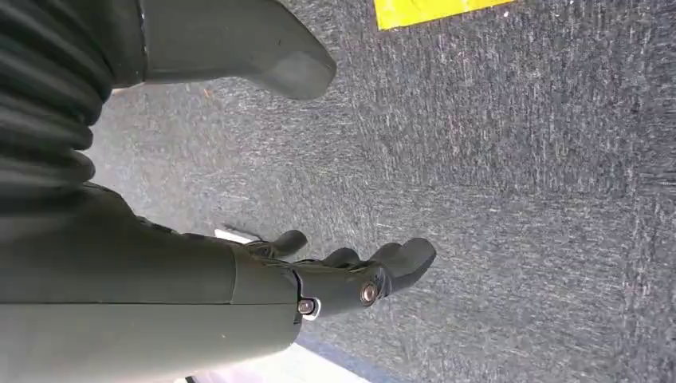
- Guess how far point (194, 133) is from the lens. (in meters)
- It's roughly 1.22 m from the lens.
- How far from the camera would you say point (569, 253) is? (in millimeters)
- Looks like 607 mm.
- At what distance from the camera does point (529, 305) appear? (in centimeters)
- I'd estimate 70 cm.
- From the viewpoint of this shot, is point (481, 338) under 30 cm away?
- No.
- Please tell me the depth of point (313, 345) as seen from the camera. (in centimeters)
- I'd estimate 136 cm.
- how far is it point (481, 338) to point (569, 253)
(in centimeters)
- Around 33 cm, point to point.
